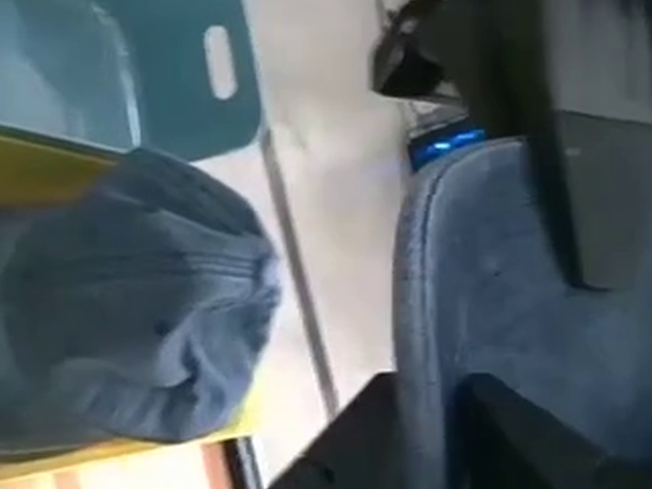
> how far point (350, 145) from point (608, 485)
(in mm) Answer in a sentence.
The segment joining point (350, 145) and point (608, 485) has a length of 2657 mm.
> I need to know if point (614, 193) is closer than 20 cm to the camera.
Yes.
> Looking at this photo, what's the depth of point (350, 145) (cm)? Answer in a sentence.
Point (350, 145) lies at roughly 268.5 cm from the camera.
